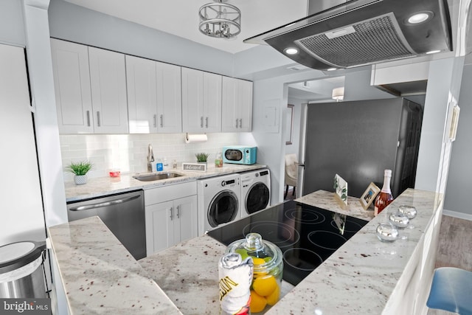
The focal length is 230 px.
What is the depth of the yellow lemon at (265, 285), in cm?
65.9
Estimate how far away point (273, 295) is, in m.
0.690
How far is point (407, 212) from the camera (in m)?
1.116
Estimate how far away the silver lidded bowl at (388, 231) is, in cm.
89.0
